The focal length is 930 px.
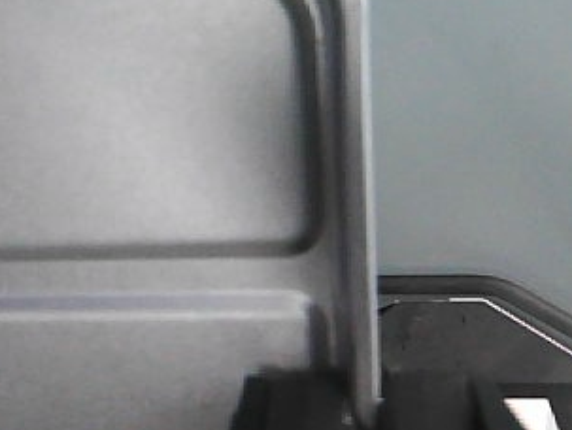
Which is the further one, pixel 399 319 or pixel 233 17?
pixel 399 319

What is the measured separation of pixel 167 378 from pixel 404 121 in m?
0.90

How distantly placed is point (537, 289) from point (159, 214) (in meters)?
0.96

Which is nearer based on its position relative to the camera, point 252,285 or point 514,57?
point 252,285

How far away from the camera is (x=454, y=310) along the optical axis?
0.93 metres

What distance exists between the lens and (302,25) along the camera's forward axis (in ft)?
0.37

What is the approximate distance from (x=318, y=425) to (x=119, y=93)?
4.7 centimetres

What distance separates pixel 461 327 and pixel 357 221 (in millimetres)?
832

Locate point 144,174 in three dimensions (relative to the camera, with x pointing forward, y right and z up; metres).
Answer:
(0.114, -0.017, 0.005)

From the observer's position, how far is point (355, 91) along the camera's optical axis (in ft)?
0.37

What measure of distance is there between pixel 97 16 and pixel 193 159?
0.068 feet

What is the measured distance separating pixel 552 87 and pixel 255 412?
34.64 inches

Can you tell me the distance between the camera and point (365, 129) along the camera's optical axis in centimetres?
11.2

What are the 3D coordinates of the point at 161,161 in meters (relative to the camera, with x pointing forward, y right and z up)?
(0.113, -0.015, 0.007)

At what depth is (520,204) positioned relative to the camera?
100.2 cm

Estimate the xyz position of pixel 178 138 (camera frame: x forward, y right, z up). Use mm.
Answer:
(112, -13, 9)

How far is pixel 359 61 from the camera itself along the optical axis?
0.11m

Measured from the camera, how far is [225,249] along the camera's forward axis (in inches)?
4.54

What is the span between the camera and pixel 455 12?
922 millimetres

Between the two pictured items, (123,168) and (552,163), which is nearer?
(123,168)

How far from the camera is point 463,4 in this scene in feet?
3.02
